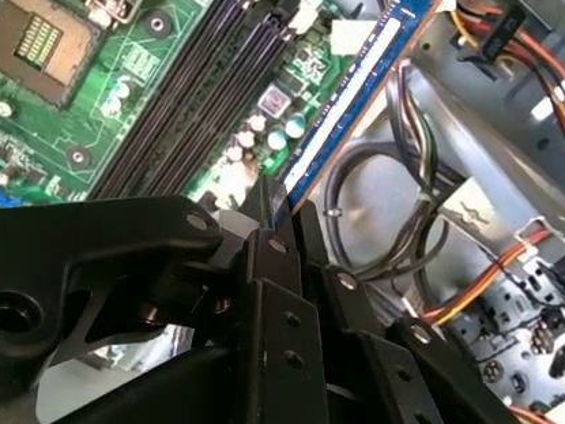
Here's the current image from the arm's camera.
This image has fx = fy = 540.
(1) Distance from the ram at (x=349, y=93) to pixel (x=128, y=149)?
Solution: The segment joining pixel (x=128, y=149) and the ram at (x=349, y=93) has a length of 137 millimetres.
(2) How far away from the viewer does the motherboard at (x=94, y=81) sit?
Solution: The distance from the camera to the motherboard at (x=94, y=81) comes out to 237 millimetres.
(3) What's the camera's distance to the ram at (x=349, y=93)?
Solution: The ram at (x=349, y=93) is at a depth of 144 millimetres.
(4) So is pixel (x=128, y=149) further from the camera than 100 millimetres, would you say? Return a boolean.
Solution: True
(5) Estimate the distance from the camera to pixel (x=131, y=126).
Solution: In camera coordinates, pixel (x=131, y=126) has a depth of 243 millimetres.
